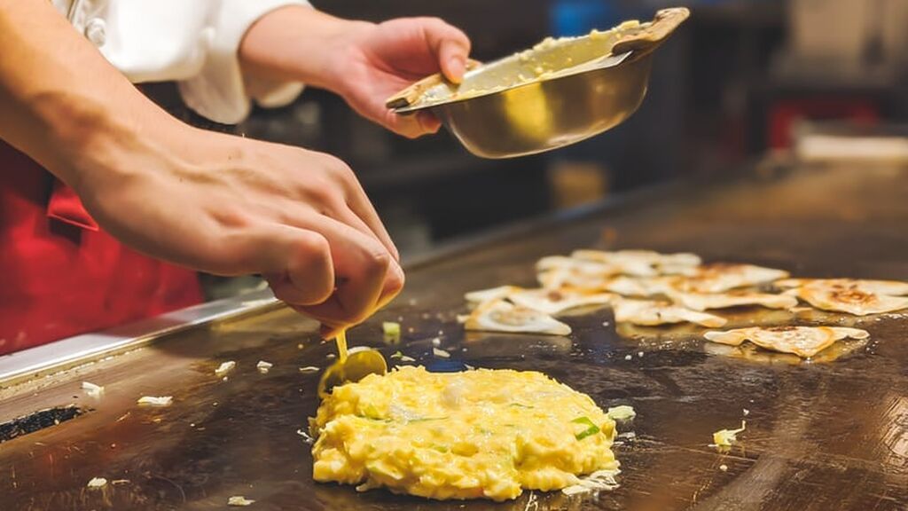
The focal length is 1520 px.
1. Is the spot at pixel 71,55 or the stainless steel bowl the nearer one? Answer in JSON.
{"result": "spot at pixel 71,55"}
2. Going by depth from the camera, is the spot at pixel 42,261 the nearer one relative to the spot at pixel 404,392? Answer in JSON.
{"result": false}
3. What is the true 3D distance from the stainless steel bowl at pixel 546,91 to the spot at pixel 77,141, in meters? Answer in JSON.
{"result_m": 0.27}
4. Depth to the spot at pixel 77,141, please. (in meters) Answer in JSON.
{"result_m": 0.64}
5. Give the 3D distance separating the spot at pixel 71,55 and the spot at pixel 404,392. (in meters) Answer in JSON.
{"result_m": 0.22}
